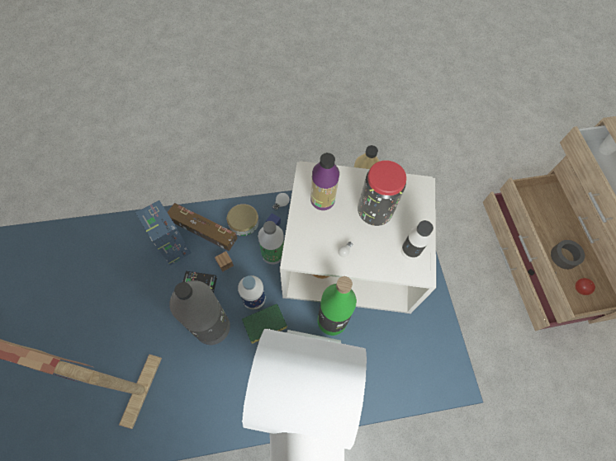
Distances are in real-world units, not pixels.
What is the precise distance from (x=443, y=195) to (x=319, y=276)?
44.35 inches

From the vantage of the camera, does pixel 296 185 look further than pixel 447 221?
No

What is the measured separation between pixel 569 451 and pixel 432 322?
3.158 feet

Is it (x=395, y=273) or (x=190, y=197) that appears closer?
(x=395, y=273)

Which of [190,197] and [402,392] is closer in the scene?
[402,392]

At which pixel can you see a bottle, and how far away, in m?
(324,182), 0.864 m

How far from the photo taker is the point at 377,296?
3.617ft

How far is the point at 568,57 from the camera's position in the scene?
2.398 meters

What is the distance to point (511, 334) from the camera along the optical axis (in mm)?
1713

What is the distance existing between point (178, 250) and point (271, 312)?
0.287m

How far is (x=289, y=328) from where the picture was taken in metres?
1.072

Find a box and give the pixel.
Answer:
[202, 227]

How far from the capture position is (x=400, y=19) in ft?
8.167

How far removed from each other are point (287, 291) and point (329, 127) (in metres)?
1.247

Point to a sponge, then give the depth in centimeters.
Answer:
(262, 322), 105.1 centimeters

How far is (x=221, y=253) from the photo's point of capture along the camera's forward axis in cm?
111.8

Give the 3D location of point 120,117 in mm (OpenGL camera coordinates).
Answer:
(-925, 559, -2124)

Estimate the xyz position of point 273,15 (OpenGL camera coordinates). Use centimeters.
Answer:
(-19.8, 124.8, -247.1)

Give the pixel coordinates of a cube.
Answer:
[224, 261]

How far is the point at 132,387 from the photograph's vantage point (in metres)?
0.915

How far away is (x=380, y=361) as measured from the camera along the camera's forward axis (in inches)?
41.07
